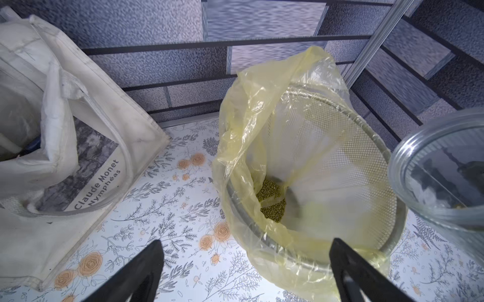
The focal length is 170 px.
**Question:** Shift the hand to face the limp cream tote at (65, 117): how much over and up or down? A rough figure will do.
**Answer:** 0.27 metres left and 0.01 metres up, roughly.

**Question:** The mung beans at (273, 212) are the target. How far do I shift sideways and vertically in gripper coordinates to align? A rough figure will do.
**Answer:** Move 0.07 metres right and 0.23 metres down.

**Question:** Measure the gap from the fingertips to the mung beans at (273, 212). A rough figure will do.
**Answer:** 0.34 metres from the fingertips.

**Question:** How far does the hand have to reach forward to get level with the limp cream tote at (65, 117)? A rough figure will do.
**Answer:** Roughly 0.19 metres ahead of the tips.

